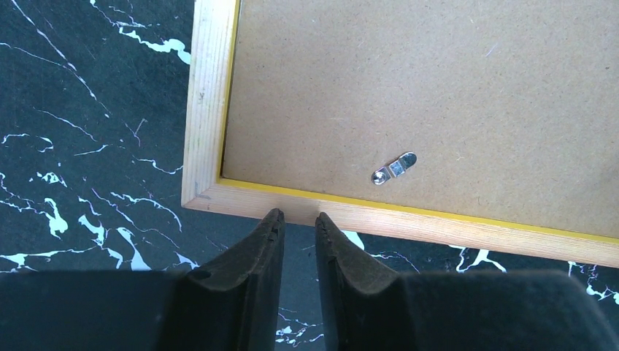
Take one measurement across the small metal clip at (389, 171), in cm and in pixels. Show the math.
Physical span ≈ 2.4 cm
Endpoints: (373, 181), (415, 156)
Span in the image = √((415 - 373)² + (181 - 156)²) = 49 px
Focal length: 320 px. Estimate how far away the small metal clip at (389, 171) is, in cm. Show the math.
Depth = focal length × physical span / span in the image = 320 × 2.4 / 49 = 15.7 cm
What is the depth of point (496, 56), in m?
0.138
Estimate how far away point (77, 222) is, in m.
0.166
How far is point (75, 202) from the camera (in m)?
0.162
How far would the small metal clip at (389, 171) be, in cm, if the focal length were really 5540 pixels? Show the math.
Depth = focal length × physical span / span in the image = 5540 × 2.4 / 49 = 271.3 cm
